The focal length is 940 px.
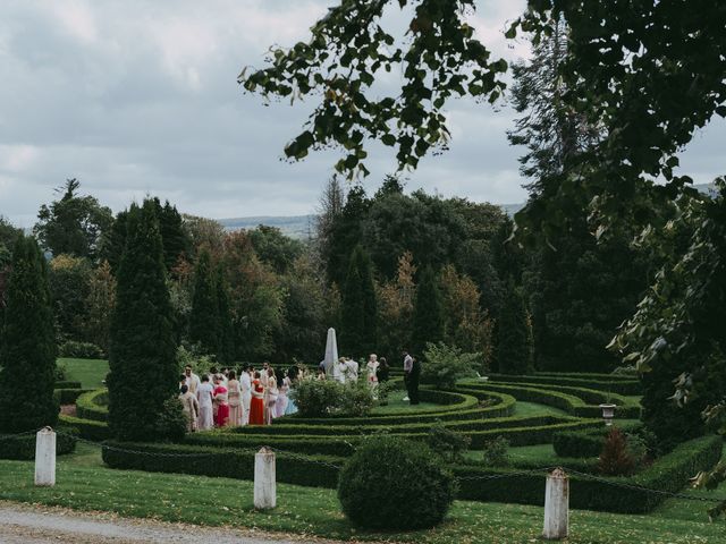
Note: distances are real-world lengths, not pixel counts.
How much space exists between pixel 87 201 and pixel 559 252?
4496cm

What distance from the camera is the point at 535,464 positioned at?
17.0 meters

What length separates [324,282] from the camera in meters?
60.8

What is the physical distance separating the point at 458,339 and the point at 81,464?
26150 mm

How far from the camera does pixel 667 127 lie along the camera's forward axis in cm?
532

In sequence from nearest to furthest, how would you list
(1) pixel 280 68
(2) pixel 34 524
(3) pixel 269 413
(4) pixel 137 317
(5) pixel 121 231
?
(1) pixel 280 68
(2) pixel 34 524
(4) pixel 137 317
(3) pixel 269 413
(5) pixel 121 231

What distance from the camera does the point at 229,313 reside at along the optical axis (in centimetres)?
4225

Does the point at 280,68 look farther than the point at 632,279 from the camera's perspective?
No

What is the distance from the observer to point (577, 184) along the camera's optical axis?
15.3 feet

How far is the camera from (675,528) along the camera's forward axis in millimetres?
12422

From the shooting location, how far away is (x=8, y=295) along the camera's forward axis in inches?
867

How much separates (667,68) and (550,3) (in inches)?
44.7

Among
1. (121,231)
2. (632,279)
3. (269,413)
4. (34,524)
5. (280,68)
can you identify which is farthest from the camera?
(121,231)

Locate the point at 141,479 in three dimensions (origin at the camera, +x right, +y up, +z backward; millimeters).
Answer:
(-3795, -3562, -16172)

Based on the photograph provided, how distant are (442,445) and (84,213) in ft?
211

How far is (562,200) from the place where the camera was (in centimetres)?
461

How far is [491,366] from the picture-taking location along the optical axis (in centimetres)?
4822

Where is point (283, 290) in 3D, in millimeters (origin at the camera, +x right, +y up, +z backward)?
(-3978, -931, -47000)

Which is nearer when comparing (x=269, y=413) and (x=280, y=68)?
(x=280, y=68)

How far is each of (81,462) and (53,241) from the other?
2291 inches

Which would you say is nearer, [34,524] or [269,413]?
[34,524]

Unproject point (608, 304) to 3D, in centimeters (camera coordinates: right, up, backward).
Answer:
(1153, -152, -4438)

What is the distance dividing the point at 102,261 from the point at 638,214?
58.3m
